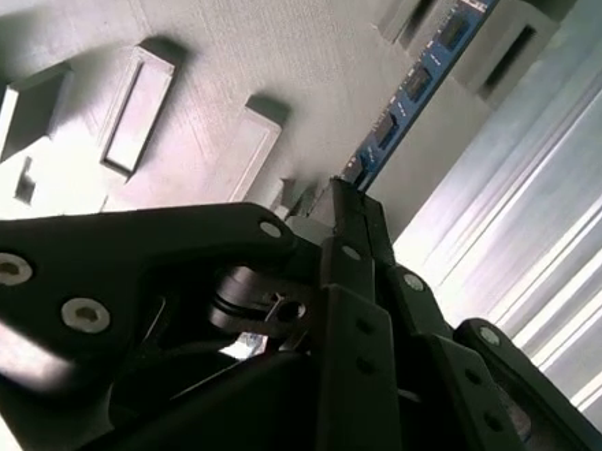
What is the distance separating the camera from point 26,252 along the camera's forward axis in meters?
0.079

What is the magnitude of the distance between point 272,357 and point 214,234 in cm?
2.9

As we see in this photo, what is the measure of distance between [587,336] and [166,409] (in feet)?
0.898

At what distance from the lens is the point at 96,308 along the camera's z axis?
76 mm

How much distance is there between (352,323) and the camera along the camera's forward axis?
94 millimetres

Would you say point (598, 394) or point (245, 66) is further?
point (598, 394)

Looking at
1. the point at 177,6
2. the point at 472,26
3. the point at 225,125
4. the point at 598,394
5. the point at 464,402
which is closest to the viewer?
the point at 464,402

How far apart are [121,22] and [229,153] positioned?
2.58 inches

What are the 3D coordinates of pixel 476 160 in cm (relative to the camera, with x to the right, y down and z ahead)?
(7.8, -2.9, 24.1)

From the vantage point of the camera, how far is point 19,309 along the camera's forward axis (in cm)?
6.9

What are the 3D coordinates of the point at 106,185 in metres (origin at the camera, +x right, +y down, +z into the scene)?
(-0.090, -0.019, 0.253)

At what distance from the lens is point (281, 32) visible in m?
0.216

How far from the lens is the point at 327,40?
0.711ft

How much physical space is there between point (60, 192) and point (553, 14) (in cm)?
22.8

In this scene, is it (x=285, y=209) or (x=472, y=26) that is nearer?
(x=472, y=26)

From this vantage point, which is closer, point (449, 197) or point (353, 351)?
point (353, 351)

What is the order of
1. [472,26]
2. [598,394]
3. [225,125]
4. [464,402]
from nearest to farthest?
[464,402]
[472,26]
[225,125]
[598,394]

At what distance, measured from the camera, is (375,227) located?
14.7 cm

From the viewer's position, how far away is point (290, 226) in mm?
135

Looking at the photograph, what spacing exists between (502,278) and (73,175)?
0.698 ft

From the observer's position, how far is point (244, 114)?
0.223 m

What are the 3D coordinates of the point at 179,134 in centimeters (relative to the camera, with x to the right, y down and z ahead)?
(-5.2, -3.9, 23.8)

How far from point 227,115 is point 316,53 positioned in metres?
0.045
